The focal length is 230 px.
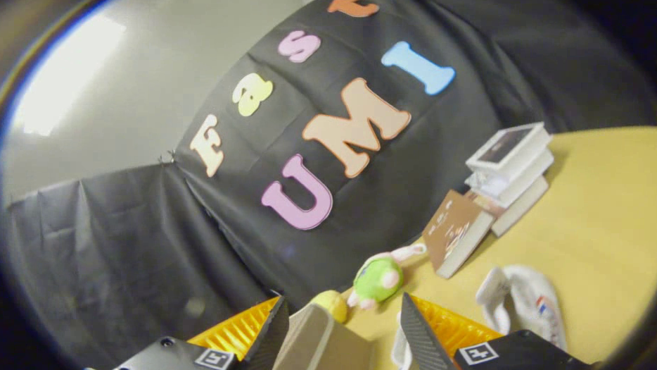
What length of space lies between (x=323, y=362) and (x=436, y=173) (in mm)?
815

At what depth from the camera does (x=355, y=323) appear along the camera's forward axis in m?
0.48

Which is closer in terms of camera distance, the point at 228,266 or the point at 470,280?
the point at 470,280

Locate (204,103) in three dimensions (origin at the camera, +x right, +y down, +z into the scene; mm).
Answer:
(-826, -642, 1290)

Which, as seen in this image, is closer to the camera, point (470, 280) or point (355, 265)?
point (470, 280)

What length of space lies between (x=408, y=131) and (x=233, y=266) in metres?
1.09

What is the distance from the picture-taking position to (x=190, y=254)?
38.17 inches

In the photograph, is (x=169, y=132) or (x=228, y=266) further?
(x=169, y=132)

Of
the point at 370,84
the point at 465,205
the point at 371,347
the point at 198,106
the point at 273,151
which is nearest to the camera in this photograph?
the point at 371,347

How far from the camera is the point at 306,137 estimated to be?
3.369 ft

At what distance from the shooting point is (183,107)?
1241mm

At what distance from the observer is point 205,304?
79.2 centimetres

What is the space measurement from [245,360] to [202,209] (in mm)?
1423

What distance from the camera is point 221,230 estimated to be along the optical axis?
1.23 m

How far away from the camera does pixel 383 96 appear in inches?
34.88

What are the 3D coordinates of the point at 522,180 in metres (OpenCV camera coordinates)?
(0.375, -0.023, 0.334)

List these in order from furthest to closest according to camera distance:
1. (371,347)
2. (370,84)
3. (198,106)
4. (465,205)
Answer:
(198,106) > (370,84) > (465,205) > (371,347)

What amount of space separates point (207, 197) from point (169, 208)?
0.852 ft

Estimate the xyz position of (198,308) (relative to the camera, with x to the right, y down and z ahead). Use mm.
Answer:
(-595, 593, 757)

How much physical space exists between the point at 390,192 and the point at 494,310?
738 mm

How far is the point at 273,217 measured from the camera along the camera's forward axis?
44.27 inches

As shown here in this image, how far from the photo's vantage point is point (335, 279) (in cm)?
100.1

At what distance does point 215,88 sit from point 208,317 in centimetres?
146.8
